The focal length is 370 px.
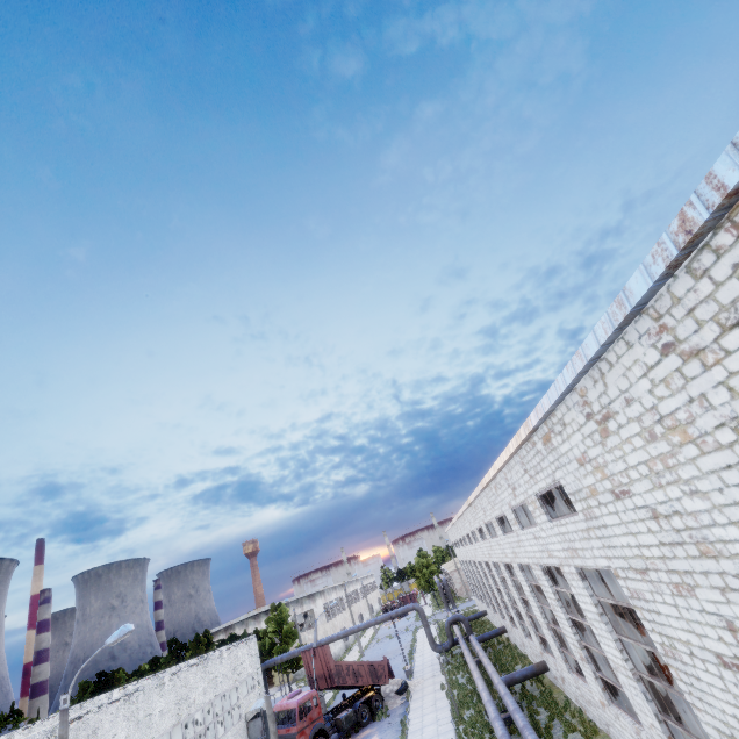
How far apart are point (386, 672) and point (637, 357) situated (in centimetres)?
3473

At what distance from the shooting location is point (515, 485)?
15.9 meters

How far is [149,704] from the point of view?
22373 millimetres

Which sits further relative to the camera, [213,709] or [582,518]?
[213,709]

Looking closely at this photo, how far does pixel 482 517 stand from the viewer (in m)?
25.6

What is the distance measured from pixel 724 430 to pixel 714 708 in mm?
7279

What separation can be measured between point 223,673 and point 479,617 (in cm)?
2929

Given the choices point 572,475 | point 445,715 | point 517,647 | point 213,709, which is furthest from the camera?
point 517,647

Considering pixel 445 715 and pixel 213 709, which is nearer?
pixel 445 715

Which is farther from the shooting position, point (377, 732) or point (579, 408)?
point (377, 732)

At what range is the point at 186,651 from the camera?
1667 inches

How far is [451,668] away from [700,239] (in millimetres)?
39072

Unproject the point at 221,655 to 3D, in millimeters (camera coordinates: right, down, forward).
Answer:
(-12335, 23915, 30811)

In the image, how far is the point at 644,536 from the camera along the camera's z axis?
8187 millimetres

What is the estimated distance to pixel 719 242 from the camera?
454 cm

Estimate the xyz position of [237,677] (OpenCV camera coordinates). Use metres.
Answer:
(-11.36, 26.64, 31.86)

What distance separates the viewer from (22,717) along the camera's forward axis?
3592cm

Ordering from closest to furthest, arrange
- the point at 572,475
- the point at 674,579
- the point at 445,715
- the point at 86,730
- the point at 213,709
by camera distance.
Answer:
the point at 674,579, the point at 572,475, the point at 86,730, the point at 445,715, the point at 213,709

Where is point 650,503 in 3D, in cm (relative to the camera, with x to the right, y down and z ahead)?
(573, 276, 760)

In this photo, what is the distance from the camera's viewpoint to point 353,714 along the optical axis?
2662cm

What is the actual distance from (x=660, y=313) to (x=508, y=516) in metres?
15.8

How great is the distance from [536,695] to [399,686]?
13896 mm

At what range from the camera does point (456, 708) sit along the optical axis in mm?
22505
